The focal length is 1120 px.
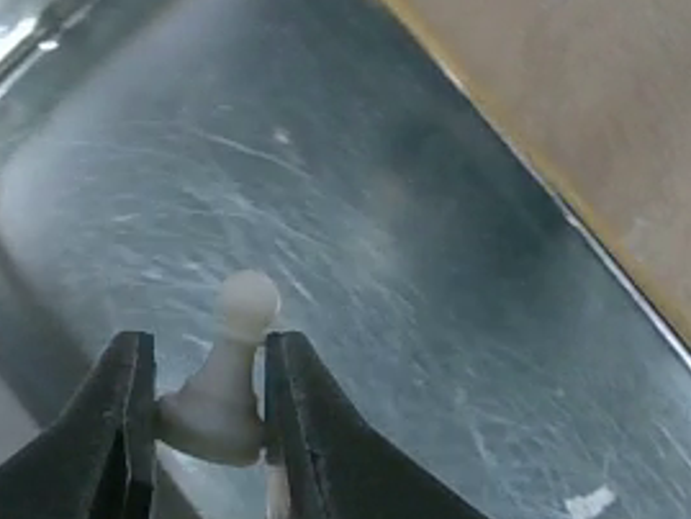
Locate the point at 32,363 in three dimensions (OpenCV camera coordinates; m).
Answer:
(-0.069, 0.023, 0.239)

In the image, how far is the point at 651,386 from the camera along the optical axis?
221 mm

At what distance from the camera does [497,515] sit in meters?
0.229

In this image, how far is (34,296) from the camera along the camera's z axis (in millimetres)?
237

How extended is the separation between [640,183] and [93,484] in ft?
0.501

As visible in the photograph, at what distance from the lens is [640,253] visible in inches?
8.68

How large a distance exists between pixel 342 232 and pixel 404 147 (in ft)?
0.069

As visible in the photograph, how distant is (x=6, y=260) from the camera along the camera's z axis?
0.776 feet

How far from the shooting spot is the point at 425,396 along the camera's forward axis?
22.8cm

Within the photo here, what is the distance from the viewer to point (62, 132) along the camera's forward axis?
231 millimetres

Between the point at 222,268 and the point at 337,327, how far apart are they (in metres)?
0.027

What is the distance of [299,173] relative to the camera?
22.6 centimetres

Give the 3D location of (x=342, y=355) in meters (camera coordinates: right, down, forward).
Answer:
(-0.001, 0.019, 0.229)

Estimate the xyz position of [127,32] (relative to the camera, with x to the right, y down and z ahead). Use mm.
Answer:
(-45, -47, 226)

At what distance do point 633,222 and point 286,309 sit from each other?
0.070 meters

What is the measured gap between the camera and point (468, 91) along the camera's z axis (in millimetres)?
216

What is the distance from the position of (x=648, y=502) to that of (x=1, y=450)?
12.9 cm
